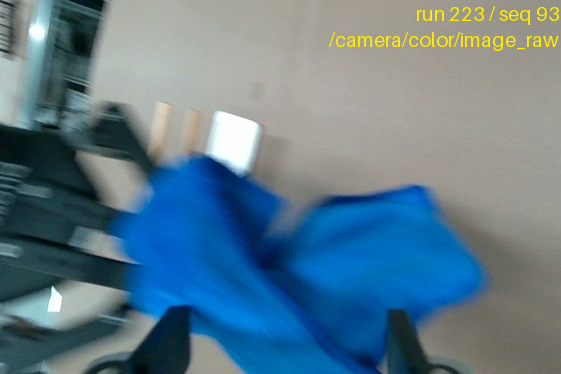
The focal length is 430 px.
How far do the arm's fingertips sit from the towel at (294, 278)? 0.037 m
